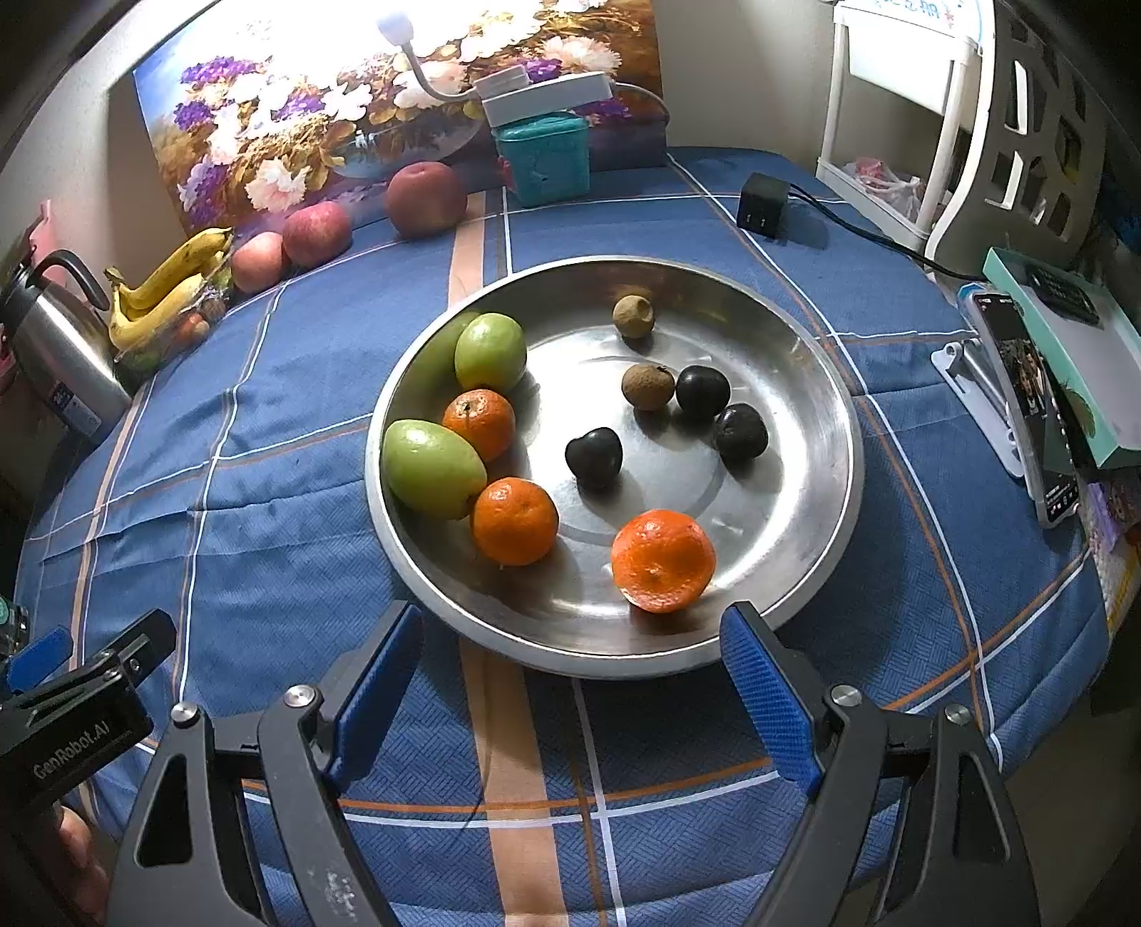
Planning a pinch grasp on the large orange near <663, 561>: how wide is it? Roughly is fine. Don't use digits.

Four centimetres.

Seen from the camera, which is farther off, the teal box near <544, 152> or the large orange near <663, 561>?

The teal box.

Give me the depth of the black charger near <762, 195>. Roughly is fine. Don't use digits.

Twenty-seven centimetres.

